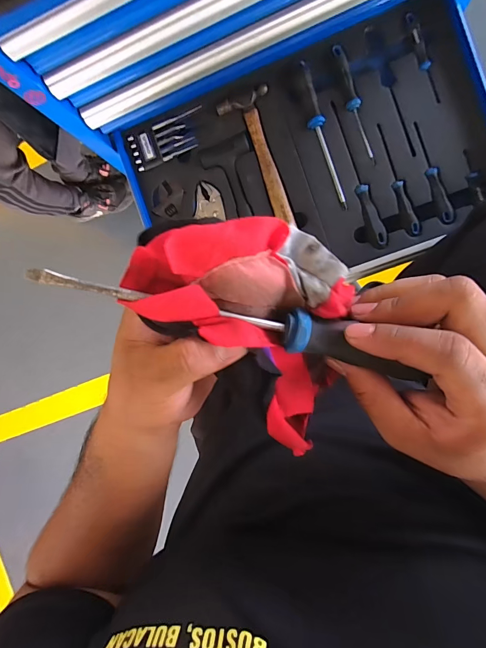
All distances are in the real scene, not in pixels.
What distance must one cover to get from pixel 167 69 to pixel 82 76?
0.138 metres

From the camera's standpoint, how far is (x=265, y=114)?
0.629 metres

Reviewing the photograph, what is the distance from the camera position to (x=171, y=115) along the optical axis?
66.3 cm

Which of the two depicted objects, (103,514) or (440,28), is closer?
(103,514)

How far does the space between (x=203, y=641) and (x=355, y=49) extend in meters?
0.781

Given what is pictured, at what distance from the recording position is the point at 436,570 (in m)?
0.212

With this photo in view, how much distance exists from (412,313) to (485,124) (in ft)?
1.904

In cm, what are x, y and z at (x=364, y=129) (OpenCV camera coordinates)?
(20.4, -32.8, 60.4)

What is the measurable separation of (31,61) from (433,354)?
0.576m

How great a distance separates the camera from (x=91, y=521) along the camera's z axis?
272 mm

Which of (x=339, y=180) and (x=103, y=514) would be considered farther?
(x=339, y=180)

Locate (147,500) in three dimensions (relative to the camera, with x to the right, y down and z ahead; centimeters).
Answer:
(-7.6, 14.1, 28.7)

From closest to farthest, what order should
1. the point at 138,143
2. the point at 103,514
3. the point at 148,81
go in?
the point at 103,514
the point at 148,81
the point at 138,143

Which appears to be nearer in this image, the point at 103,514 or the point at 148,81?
the point at 103,514

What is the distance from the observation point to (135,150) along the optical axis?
0.667 m

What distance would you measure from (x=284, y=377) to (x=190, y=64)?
1.975 ft

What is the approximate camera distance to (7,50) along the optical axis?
41.8cm

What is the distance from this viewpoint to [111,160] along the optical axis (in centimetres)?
64.4

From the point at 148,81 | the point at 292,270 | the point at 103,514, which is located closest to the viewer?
the point at 292,270

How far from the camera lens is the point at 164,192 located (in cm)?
66.0

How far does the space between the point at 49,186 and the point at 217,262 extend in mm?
1146

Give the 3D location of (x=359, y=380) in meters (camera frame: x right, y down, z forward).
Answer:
(0.066, 0.032, 0.204)

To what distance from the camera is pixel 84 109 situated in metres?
0.564
